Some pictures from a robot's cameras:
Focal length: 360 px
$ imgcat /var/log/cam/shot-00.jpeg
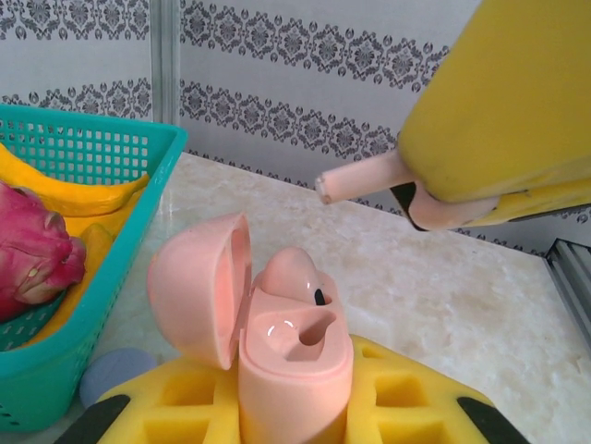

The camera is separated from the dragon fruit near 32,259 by 25.0 centimeters.
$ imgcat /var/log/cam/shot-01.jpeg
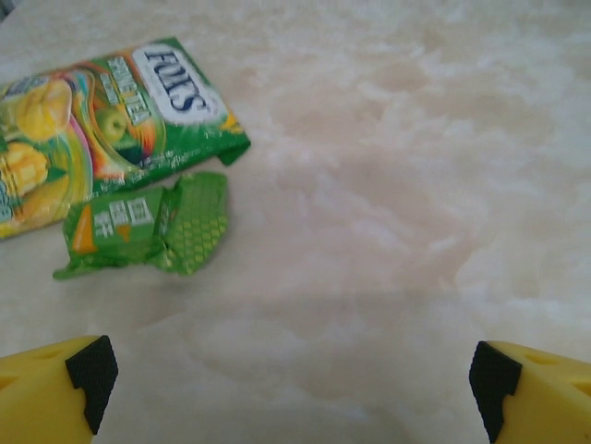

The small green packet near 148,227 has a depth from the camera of 16.3 centimeters.
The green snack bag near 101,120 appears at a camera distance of 20.1 centimeters.
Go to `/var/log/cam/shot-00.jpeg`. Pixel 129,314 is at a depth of 31.4 centimeters.
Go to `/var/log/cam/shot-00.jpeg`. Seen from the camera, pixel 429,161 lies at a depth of 6.0 centimeters.
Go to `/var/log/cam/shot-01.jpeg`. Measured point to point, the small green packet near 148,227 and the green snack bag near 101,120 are 8.1 centimeters apart.
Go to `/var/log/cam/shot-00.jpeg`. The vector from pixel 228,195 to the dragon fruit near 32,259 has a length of 30.4 centimeters.
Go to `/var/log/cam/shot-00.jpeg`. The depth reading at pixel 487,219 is 7.9 centimeters.
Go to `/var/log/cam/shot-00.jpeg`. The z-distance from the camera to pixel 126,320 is 30.7 centimeters.
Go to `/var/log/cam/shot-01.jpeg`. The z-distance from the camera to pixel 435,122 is 21.9 centimeters.
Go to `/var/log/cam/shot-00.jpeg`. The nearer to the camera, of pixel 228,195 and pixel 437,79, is pixel 437,79.
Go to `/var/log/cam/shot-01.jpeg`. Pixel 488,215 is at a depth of 17.7 centimeters.
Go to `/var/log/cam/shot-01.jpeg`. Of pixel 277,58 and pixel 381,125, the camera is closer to pixel 381,125.
